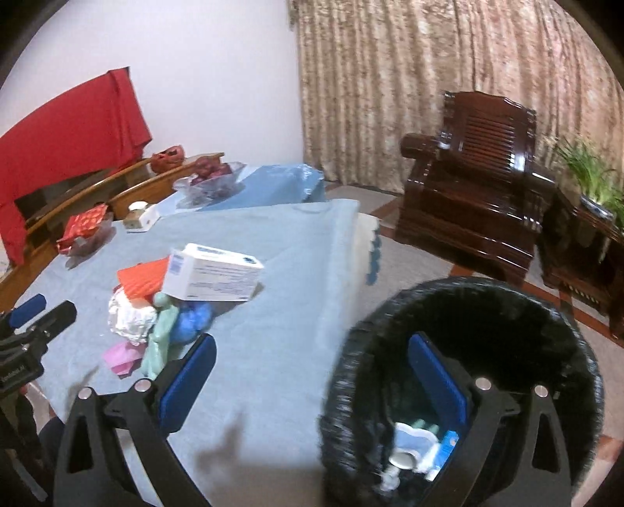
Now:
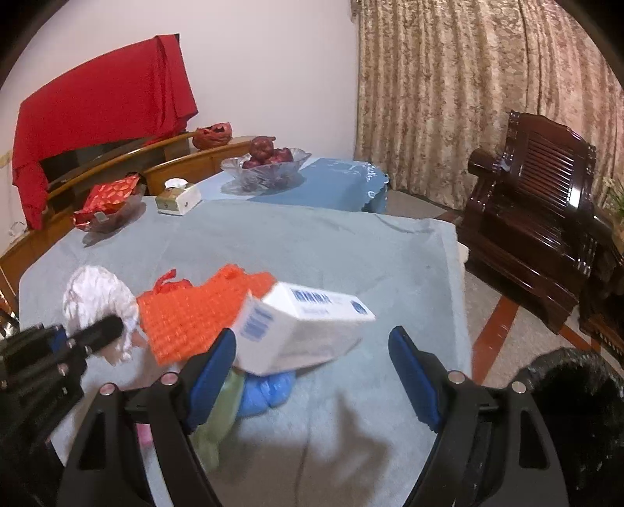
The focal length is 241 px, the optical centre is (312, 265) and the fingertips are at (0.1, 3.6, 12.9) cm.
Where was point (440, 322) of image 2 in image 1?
[322, 269]
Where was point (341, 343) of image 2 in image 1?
[239, 283]
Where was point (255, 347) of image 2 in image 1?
[177, 279]
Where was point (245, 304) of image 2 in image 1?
[170, 255]
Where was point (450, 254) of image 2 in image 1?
[340, 220]
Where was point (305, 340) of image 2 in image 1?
[206, 274]
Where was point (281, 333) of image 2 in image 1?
[189, 268]
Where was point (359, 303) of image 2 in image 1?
[252, 258]
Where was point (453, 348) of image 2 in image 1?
[326, 283]
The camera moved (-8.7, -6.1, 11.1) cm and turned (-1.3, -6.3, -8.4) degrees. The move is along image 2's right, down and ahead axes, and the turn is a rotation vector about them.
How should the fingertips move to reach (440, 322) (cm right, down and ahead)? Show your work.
Same point in image 1: (322, 269)
Lens distortion: too large to triangulate
Estimated depth ≈ 22.5 cm
Right of the camera ≈ 13.7 cm
Down from the camera ≈ 6.0 cm
Offset = (right, down, depth) - fingertips = (13.7, 6.0, 22.5) - (0.1, 3.6, 12.9) = (13.6, 2.4, 9.6) cm
If I closed now, would that point be between the fingertips? no
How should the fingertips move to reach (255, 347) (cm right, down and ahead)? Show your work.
Same point in image 1: (177, 279)
Lens distortion: too large to triangulate
Estimated depth ≈ 14.1 cm
Right of the camera ≈ -3.5 cm
Down from the camera ≈ 5.1 cm
Offset = (right, down, depth) - fingertips = (-3.5, 5.1, 14.1) - (0.1, 3.6, 12.9) = (-3.6, 1.5, 1.2) cm
If I closed now, would that point be between the fingertips? maybe
